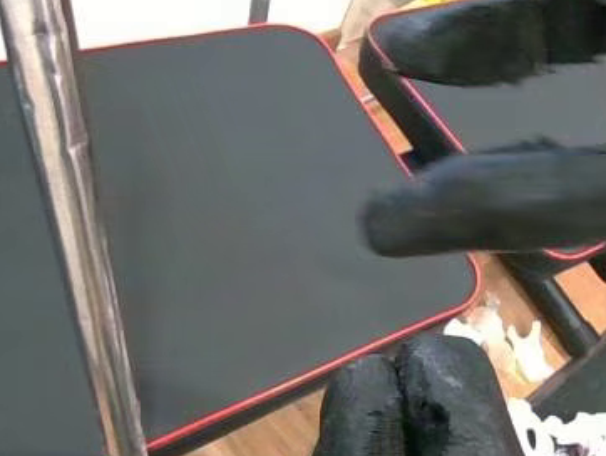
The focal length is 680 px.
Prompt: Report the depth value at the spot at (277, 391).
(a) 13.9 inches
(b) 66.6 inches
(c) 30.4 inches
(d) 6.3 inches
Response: (a)

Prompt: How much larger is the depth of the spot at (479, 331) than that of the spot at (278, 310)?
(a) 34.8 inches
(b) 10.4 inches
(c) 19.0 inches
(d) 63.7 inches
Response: (c)

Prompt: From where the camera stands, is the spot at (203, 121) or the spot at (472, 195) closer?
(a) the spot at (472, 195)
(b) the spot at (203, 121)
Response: (a)

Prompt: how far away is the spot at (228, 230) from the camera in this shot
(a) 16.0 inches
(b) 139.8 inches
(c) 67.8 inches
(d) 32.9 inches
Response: (a)

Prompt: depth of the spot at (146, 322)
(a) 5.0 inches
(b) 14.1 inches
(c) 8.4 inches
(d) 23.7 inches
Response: (b)

